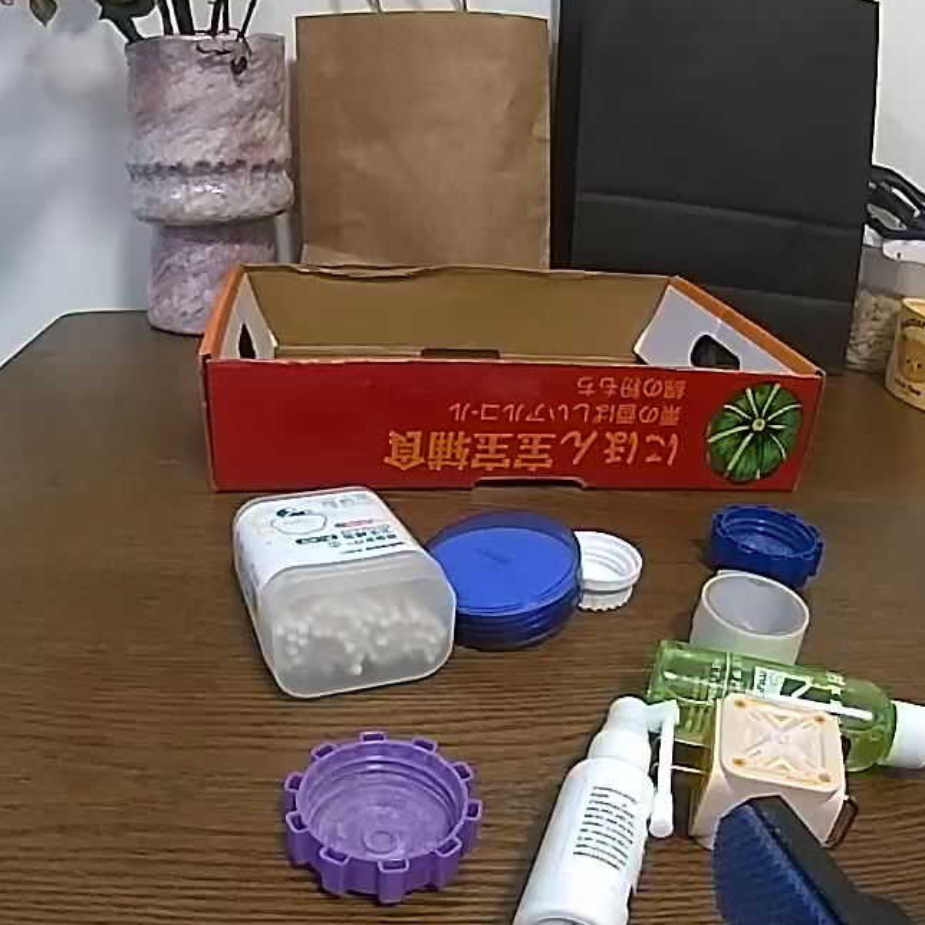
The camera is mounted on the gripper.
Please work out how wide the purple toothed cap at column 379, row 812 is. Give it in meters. Looks like 0.053 meters.
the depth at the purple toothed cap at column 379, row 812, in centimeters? I'd estimate 23.8 centimeters.
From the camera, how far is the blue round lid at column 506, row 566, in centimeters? Around 33.1 centimeters.
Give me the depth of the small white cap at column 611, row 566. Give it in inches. Looks like 13.9 inches.
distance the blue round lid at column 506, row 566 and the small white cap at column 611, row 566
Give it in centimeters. Close to 5.4 centimeters.
